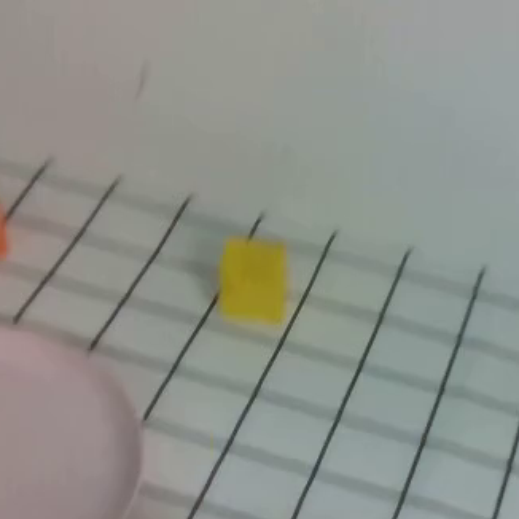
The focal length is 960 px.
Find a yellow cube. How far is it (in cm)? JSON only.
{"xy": [252, 269], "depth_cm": 60.0}
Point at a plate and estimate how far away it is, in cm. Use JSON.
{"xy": [23, 437], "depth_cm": 54.3}
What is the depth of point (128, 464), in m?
0.53
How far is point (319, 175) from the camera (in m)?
0.62
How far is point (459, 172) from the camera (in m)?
0.59
